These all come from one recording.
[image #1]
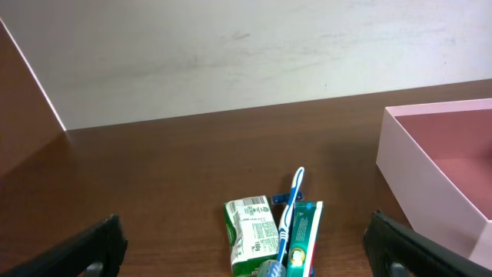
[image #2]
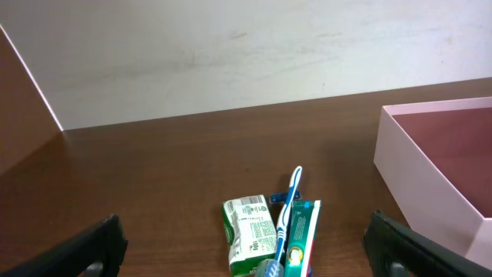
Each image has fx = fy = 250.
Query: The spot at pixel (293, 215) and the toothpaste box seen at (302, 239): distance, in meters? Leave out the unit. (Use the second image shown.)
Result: 0.032
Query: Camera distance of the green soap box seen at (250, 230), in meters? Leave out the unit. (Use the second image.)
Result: 0.267
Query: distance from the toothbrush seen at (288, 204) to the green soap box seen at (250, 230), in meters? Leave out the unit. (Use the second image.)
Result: 0.059
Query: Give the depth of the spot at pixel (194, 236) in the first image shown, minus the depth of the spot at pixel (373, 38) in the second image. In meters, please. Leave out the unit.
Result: -0.229
